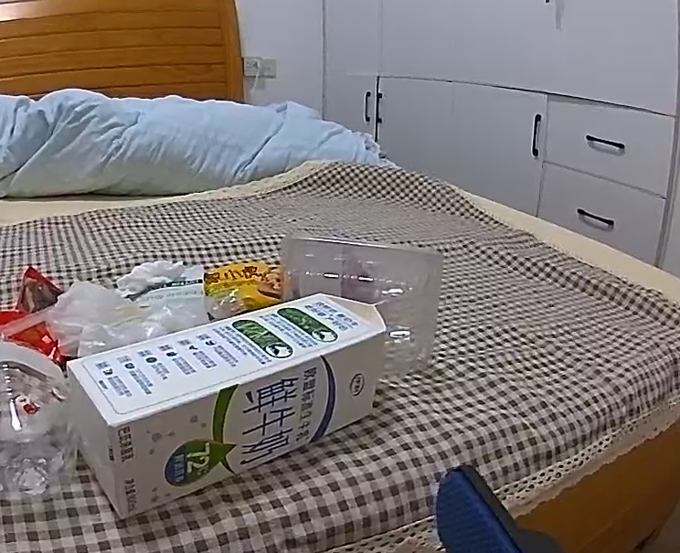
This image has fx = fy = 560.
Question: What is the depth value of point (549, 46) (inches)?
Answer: Somewhere near 59.3 in.

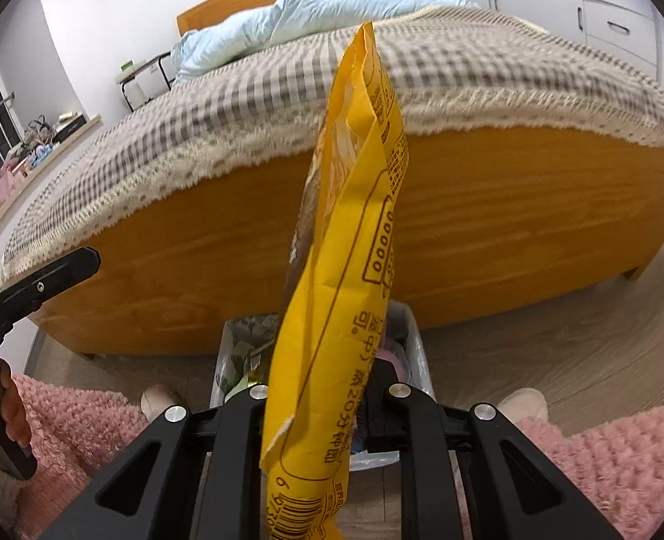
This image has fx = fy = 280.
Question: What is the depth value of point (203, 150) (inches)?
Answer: Somewhere near 11.7 in.

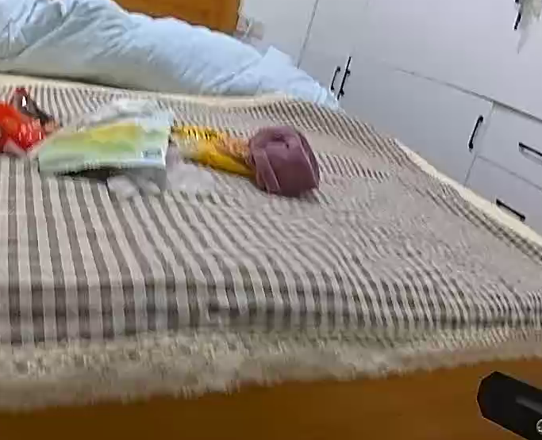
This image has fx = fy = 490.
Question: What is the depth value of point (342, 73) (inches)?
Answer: Somewhere near 88.1 in.

